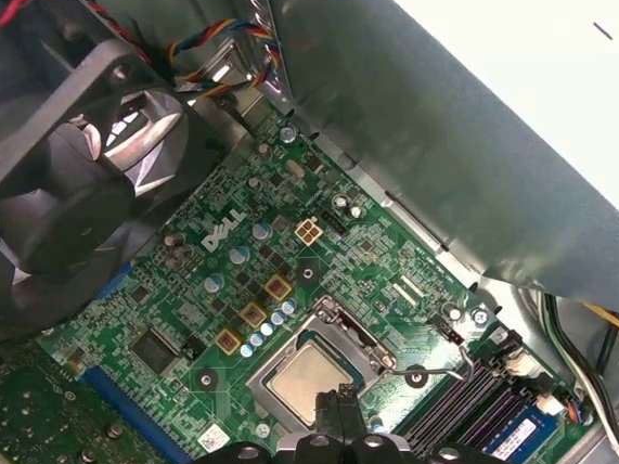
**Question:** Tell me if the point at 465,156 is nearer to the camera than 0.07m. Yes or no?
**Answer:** No

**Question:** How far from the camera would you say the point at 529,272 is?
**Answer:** 0.145m.

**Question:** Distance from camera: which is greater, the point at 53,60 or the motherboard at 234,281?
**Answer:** That would be the motherboard at 234,281.

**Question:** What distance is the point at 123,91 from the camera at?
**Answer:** The camera is 0.085m from the point at 123,91.

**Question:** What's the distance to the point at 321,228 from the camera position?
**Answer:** Maybe 0.216m.

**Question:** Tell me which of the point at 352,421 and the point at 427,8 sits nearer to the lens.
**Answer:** Closer: the point at 427,8

